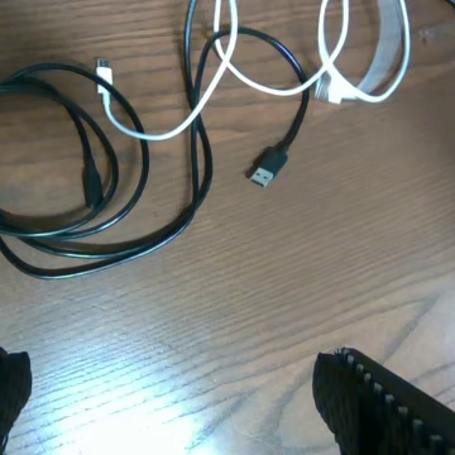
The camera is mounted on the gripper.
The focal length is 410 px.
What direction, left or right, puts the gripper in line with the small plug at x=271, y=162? right
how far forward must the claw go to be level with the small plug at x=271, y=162 roughly 22.7 centimeters
